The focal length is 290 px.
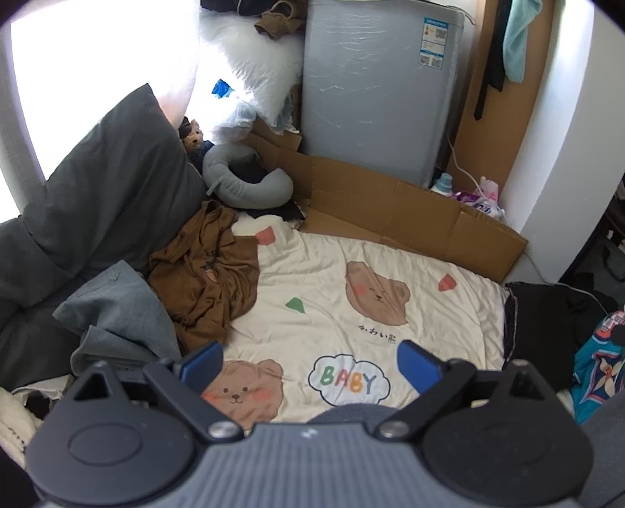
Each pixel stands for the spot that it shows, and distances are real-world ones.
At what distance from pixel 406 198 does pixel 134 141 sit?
2.635 feet

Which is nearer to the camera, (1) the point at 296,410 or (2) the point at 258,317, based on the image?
(1) the point at 296,410

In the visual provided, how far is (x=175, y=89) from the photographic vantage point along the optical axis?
72.5cm

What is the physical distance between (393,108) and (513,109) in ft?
1.535

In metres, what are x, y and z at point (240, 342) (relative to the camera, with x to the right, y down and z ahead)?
(-0.171, 0.209, 0.659)

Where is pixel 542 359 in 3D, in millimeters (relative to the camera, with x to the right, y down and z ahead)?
(611, 265, 558)

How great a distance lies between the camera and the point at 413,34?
0.582 metres

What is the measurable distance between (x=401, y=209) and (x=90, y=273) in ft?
3.001

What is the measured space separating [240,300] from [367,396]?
389 millimetres

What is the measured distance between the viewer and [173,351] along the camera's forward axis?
21.43 inches

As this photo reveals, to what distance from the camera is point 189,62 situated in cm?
70.3

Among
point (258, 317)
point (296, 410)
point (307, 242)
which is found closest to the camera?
point (296, 410)

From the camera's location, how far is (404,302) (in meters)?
0.773

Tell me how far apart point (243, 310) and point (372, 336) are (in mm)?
326

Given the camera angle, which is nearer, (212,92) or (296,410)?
(296,410)

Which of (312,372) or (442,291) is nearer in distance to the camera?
(312,372)

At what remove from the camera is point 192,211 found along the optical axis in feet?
2.739

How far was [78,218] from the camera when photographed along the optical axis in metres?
0.526

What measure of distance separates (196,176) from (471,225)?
2.768 ft

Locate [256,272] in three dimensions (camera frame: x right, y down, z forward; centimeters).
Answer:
(-15.4, 5.0, 80.6)

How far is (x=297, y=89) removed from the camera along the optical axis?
85.7 cm

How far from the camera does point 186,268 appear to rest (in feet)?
2.545

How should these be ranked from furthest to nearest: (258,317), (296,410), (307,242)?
(307,242), (258,317), (296,410)
